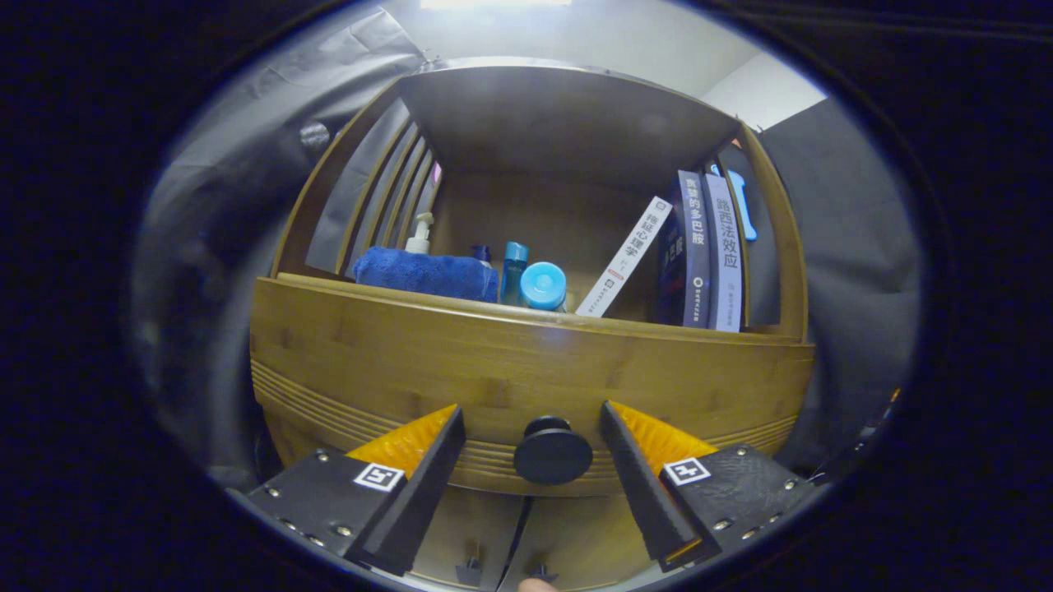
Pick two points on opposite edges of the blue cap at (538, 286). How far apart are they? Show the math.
Physical span ≈ 3.0 cm
Edges: (520, 286), (566, 286)
Span in the image = 566 - 520 = 46 px
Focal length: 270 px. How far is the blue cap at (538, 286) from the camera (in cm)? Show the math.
Distance = focal length * physical span / span in the image = 270 * 3.0 / 46 = 17.6 cm
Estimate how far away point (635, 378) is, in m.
0.152
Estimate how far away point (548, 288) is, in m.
0.171
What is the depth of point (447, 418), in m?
0.129
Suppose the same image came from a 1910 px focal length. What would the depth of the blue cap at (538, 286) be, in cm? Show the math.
Distance = focal length * physical span / span in the image = 1910 * 3.0 / 46 = 124.6 cm
